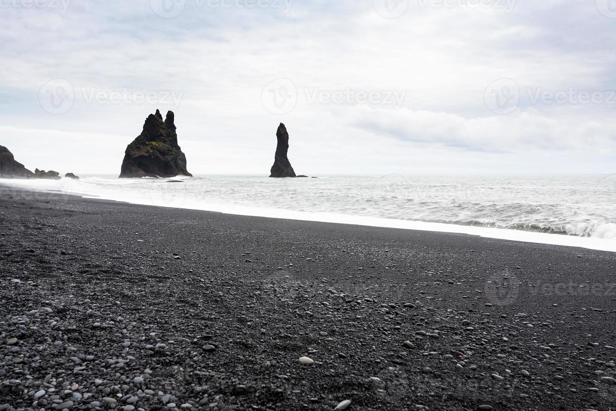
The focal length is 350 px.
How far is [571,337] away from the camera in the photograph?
354cm

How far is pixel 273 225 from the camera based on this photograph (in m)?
11.5

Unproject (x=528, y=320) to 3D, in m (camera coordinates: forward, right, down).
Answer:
(3.92, 2.44, 1.27)

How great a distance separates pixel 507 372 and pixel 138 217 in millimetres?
11626

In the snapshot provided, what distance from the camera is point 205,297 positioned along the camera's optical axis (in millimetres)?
4234

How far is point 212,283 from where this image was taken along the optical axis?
4.82 meters

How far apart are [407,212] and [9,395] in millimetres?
16125

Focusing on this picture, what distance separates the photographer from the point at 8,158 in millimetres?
74000

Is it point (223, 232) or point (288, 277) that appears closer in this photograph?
point (288, 277)

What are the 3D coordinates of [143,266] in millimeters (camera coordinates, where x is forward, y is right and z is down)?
(5379, -2497, 932)

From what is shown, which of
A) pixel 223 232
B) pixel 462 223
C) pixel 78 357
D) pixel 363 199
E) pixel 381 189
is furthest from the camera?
pixel 381 189

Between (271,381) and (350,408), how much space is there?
23.7 inches

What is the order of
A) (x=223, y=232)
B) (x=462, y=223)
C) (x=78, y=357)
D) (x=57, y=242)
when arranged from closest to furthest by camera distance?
(x=78, y=357), (x=57, y=242), (x=223, y=232), (x=462, y=223)

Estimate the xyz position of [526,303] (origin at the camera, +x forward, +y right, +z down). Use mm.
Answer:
(4492, 2766, 1241)

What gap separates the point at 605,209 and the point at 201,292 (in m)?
21.8

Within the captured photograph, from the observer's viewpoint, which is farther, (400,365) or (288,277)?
(288,277)

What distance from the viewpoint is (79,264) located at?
5223mm

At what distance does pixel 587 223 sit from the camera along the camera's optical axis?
11.7m

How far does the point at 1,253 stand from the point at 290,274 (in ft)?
14.4

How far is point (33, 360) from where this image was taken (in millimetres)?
2637

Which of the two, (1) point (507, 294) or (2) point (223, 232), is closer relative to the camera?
(1) point (507, 294)

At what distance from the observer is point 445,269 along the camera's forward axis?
6086 mm

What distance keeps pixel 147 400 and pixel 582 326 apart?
14.1ft
